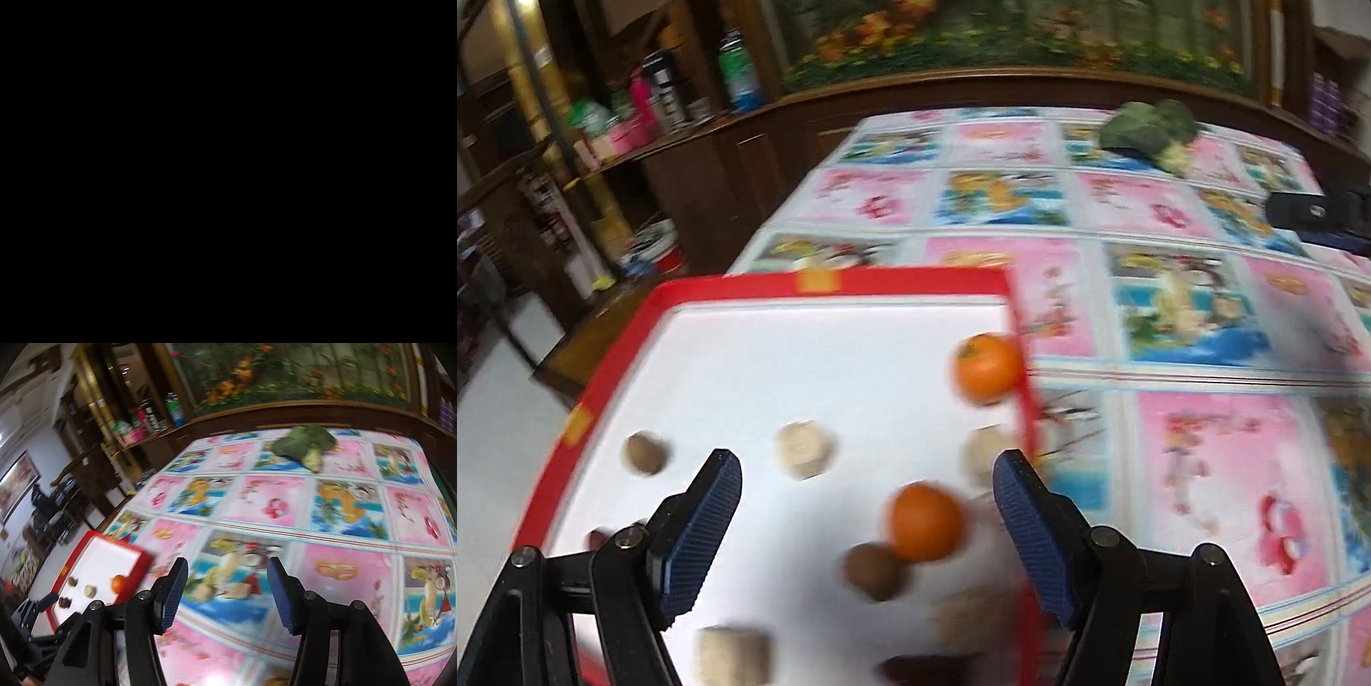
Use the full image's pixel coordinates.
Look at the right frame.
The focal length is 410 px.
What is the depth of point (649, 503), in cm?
18.7
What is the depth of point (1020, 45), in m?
0.973
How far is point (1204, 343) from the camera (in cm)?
19.5
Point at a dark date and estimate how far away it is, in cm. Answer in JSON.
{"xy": [926, 673], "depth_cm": 11.0}
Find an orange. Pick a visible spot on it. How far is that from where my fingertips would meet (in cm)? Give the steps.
Where the fingertips would meet: at (868, 452), depth ~ 13.1 cm
Orange: at (987, 366), depth ~ 18.6 cm
Forward = object depth - fingertip depth = 18.6 - 13.1 = 5.5 cm
Right of the fingertips ~ 5.6 cm
Down from the fingertips ~ -2.5 cm
Distance = sqrt(forward**2 + right**2 + down**2) = sqrt(5.5**2 + 5.6**2 + (-2.5)**2) = 8.2 cm
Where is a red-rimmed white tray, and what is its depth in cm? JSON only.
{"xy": [827, 282], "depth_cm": 26.8}
